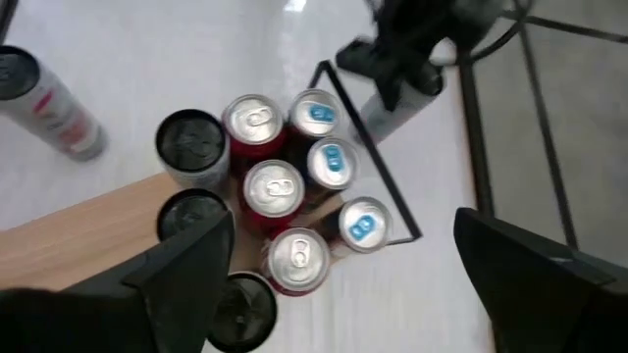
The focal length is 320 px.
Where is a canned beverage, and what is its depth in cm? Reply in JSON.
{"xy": [40, 104], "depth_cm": 29.8}
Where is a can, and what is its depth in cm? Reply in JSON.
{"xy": [295, 255], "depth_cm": 28.4}
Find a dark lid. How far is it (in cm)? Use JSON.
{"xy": [18, 63], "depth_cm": 28.6}
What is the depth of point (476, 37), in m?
0.29
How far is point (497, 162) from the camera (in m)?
1.66
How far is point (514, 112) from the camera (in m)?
1.80
